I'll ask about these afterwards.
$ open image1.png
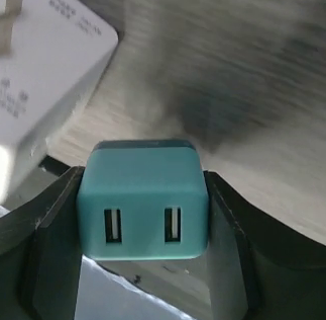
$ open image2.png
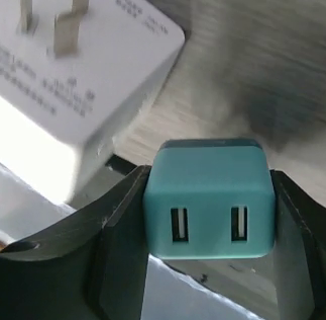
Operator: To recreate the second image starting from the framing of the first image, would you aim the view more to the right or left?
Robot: Left.
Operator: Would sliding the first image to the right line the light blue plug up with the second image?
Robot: Yes.
